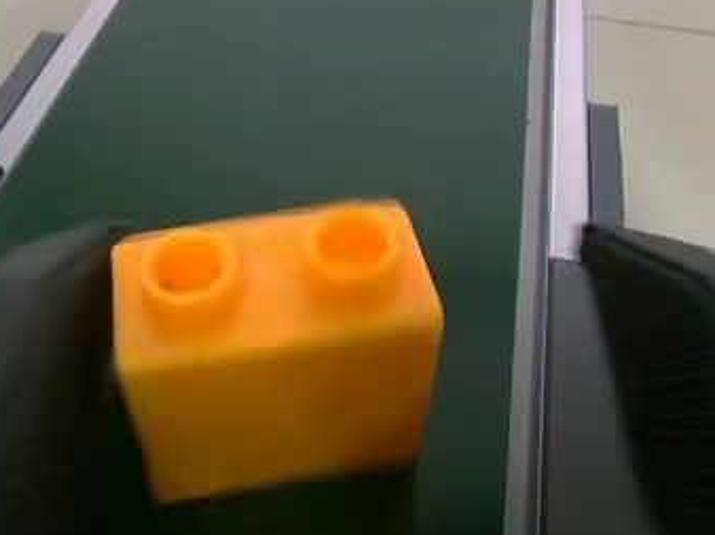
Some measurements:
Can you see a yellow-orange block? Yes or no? Yes
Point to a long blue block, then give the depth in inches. The camera can't see the long blue block from here.
